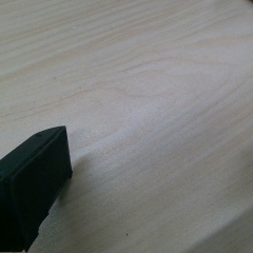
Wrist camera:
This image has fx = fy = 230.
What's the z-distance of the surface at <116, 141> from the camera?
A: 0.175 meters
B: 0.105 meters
B
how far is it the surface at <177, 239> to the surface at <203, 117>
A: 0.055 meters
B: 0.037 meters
A
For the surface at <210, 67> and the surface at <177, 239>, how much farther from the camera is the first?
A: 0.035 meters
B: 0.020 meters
A
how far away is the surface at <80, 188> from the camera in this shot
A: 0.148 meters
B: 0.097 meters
B
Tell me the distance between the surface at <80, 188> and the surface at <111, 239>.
0.024 meters.
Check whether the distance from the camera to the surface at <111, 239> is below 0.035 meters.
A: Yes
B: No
B
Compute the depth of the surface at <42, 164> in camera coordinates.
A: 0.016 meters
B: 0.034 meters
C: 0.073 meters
C
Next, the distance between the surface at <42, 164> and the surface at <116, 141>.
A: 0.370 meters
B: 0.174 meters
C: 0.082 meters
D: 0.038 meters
D
